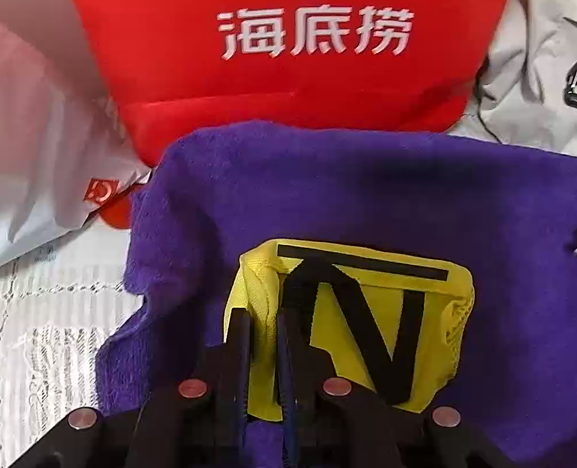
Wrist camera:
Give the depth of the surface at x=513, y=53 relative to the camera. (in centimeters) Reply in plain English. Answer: The distance from the camera to the surface at x=513, y=53 is 19.4 centimeters.
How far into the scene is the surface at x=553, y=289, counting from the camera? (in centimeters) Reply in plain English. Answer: The estimated depth of the surface at x=553, y=289 from the camera is 17.9 centimeters.
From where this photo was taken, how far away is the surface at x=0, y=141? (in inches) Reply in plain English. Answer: From where the picture was taken, the surface at x=0, y=141 is about 4.8 inches away.
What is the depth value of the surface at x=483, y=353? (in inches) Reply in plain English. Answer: From where the picture was taken, the surface at x=483, y=353 is about 6.3 inches away.
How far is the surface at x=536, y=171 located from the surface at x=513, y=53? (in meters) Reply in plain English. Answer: As the crow flies, the surface at x=536, y=171 to the surface at x=513, y=53 is 0.086 meters.
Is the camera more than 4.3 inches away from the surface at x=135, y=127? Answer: Yes.
